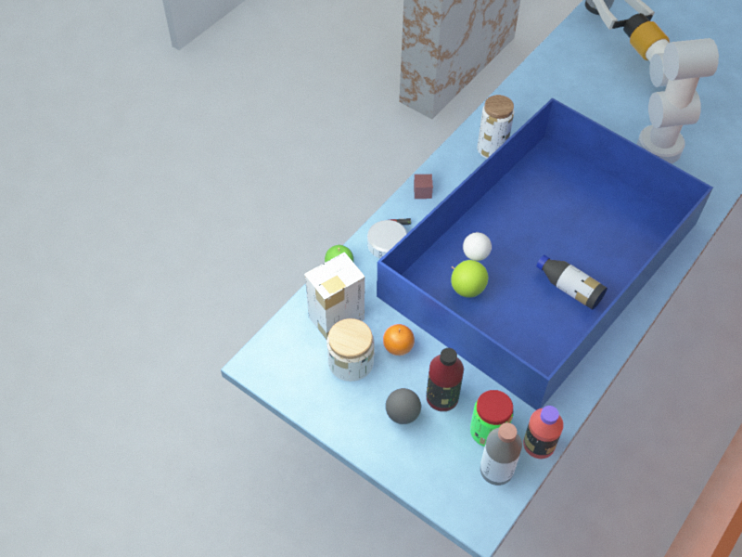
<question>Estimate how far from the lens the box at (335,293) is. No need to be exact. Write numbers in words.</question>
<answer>Six feet</answer>
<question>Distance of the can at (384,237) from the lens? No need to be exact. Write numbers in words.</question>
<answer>Six feet</answer>
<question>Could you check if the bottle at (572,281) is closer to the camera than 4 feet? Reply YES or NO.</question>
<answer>NO</answer>
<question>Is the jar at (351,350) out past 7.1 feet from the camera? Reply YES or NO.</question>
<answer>NO</answer>
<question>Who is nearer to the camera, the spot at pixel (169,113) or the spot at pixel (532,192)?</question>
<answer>The spot at pixel (532,192)</answer>
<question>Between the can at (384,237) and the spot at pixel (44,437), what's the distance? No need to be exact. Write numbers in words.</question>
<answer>Four feet</answer>
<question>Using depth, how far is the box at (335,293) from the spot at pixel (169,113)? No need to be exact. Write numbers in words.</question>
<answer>Five feet</answer>
